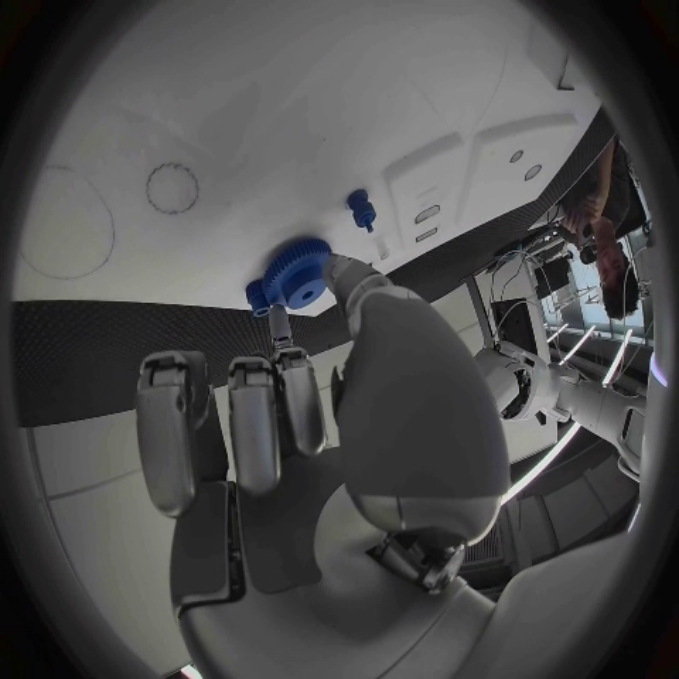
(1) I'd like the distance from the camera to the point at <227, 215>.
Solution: 8.5 centimeters.
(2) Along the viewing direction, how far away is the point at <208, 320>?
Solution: 19.0 centimeters.
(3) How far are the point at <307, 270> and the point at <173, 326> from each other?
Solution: 15.6 centimeters.
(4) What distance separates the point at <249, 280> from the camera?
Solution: 15.2 centimeters.
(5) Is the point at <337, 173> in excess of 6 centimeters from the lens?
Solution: Yes.
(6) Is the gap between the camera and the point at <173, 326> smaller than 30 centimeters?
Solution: Yes.
